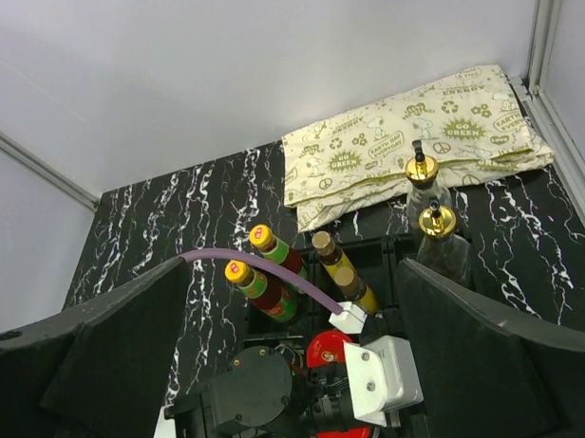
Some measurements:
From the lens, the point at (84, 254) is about 0.992 m away.
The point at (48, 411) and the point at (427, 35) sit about 0.796 m from each other.
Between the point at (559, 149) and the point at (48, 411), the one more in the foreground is the point at (48, 411).
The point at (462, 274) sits 0.427 m from the camera.
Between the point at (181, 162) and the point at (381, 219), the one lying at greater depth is the point at (181, 162).
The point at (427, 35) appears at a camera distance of 0.698 m.
